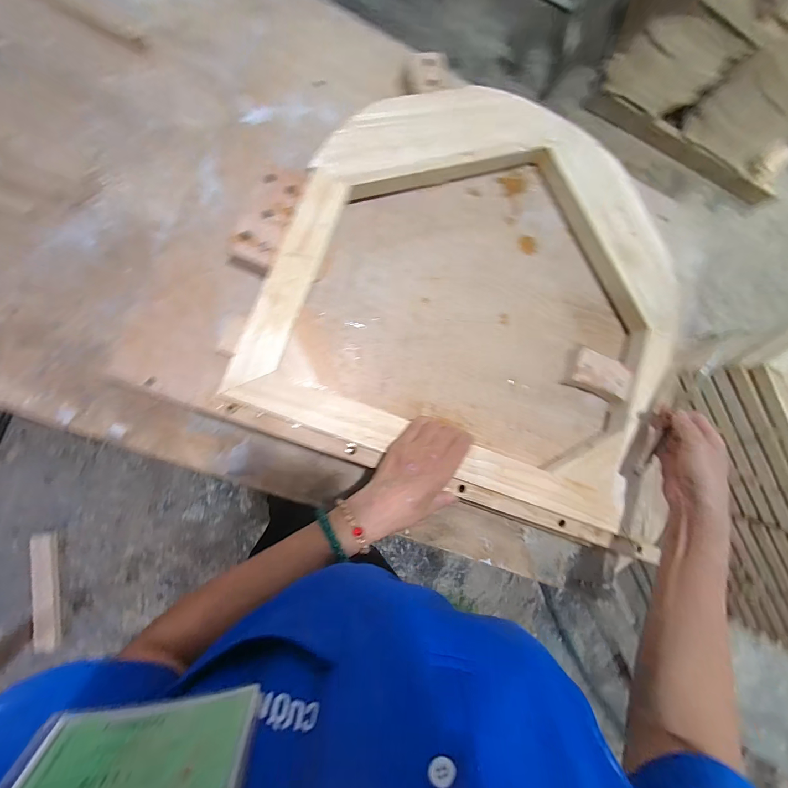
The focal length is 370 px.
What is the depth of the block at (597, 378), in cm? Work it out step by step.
Endpoints: (568, 362), (629, 388)
Real size: about 8.9 cm
Apparent size = sqrt((629 - 568)^2 + (388 - 362)^2) = 66 px
Distance from the camera = focal length * real size / apparent size = 370 * 8.9 / 66 = 49.9 cm
